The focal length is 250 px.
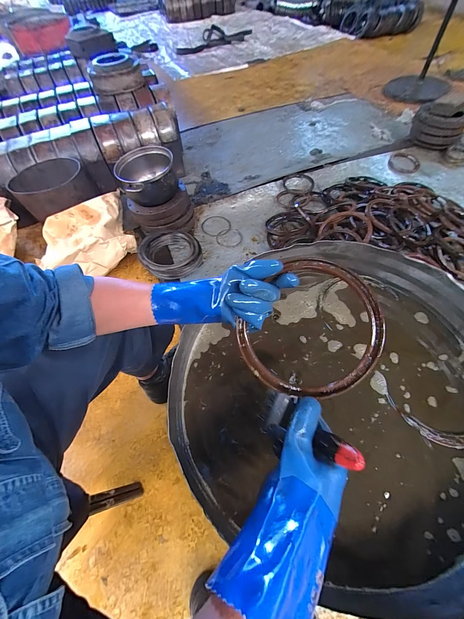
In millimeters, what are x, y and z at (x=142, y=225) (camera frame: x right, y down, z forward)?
(-362, -339, 1014)

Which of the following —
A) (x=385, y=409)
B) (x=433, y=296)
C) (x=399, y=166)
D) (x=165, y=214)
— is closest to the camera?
(x=385, y=409)

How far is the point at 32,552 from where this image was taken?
0.184 metres

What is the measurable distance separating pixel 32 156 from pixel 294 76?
2.162m

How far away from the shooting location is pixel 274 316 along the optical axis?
21.05 inches

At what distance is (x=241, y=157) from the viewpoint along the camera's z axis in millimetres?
1371

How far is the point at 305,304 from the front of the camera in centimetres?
55.0

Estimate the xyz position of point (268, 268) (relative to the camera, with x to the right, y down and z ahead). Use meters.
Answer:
(0.048, -0.055, 0.331)

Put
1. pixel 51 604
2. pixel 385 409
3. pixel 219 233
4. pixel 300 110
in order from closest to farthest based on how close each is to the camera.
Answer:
pixel 51 604 → pixel 385 409 → pixel 219 233 → pixel 300 110

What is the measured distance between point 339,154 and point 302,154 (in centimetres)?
20.3

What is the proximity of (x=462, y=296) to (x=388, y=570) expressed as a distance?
18.01 inches

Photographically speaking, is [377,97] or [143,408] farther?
[377,97]

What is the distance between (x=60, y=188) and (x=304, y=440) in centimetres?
115.0

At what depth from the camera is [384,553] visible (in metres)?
0.346

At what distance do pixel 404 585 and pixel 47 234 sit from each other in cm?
122.1

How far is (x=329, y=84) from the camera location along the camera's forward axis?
2.119m

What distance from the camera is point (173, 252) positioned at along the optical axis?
1.004 metres

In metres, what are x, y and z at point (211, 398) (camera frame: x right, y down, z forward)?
(-0.038, 0.164, 0.460)

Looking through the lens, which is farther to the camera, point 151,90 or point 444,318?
point 151,90

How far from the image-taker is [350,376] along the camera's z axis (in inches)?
13.06

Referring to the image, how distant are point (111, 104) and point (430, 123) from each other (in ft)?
5.878

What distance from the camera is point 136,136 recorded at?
3.728 feet
